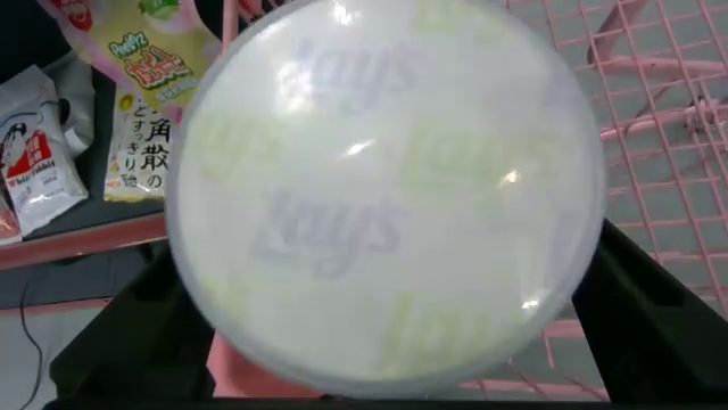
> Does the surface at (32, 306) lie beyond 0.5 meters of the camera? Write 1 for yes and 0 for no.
1
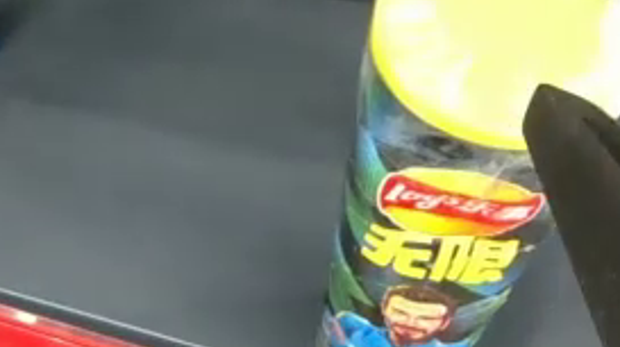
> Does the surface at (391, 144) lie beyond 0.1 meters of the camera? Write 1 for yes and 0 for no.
1
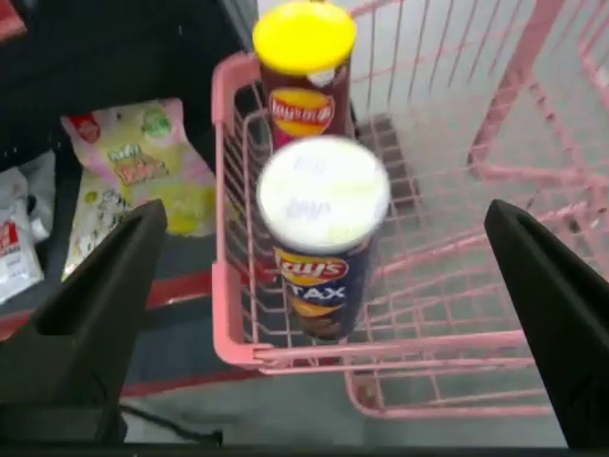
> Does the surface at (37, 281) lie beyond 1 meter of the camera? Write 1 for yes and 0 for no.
0
